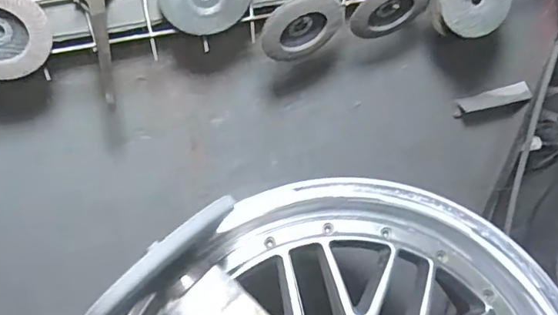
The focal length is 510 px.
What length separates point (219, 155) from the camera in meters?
0.724

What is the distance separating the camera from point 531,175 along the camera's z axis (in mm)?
1045

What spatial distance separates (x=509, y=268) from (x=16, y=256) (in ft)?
2.234

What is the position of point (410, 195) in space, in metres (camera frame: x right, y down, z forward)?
(0.138, 0.040, 0.538)

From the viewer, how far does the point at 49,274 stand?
2.710ft

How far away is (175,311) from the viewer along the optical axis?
39.9 cm

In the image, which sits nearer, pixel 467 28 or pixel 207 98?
pixel 467 28

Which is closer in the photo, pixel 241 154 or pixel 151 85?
pixel 151 85

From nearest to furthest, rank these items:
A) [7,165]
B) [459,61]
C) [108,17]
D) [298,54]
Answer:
[108,17] → [298,54] → [7,165] → [459,61]

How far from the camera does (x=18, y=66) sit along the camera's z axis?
0.504m

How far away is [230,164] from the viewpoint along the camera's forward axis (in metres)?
0.739

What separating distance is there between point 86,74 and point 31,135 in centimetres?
11.9

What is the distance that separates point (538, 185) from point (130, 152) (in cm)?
81.2

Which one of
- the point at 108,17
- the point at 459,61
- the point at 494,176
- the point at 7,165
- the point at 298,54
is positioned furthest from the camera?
the point at 494,176

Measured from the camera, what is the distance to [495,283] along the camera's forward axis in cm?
55.4

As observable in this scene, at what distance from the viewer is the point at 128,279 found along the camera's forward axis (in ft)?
1.211

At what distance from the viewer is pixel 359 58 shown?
2.254ft

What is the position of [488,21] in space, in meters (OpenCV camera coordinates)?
(0.247, -0.160, 0.601)

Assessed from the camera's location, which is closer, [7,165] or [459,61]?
[7,165]

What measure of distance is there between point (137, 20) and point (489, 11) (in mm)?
397

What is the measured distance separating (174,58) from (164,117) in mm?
86

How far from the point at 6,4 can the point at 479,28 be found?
0.502 metres

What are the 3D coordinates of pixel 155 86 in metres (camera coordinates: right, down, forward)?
(-0.149, -0.086, 0.623)
